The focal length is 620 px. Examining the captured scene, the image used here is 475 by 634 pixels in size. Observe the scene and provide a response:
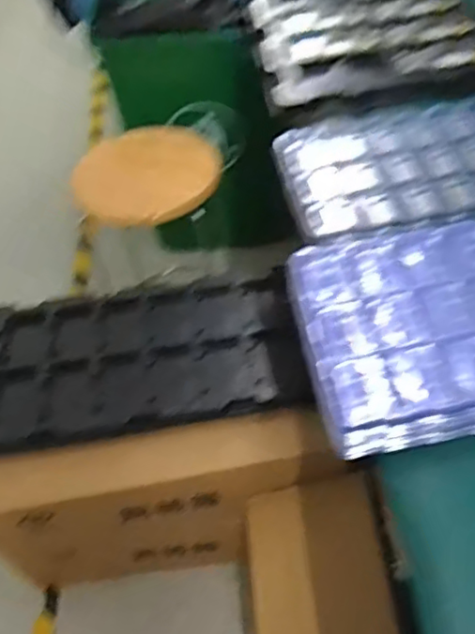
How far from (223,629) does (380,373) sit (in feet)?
2.66

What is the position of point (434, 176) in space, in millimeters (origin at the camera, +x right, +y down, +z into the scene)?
(233, -160, 743)

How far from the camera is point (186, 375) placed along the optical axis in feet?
3.35

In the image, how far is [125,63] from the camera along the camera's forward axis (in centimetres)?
146.8

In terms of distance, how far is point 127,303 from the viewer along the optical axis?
1.18 metres

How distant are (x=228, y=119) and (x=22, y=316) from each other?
701 millimetres

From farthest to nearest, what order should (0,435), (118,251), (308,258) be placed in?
(118,251) > (0,435) > (308,258)

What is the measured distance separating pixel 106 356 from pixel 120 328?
0.278ft

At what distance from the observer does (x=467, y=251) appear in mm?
589

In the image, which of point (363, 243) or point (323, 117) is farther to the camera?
point (323, 117)

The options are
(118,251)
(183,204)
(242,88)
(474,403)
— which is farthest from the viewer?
(118,251)

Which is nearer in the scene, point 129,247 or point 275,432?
point 275,432

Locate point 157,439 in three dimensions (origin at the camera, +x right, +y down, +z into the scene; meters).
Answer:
(-0.128, 0.201, 0.987)

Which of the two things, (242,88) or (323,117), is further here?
(242,88)

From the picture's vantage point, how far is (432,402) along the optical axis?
0.49m

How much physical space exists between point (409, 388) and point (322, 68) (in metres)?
0.60

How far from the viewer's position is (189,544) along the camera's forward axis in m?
1.11

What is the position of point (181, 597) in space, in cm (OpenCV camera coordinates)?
(-10.9, 54.8, 113.9)

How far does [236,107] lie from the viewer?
152.8 cm

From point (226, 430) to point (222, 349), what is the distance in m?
0.14

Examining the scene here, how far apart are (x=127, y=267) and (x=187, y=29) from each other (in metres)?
0.59

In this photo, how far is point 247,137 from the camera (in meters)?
1.57

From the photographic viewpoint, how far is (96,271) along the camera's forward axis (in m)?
1.69
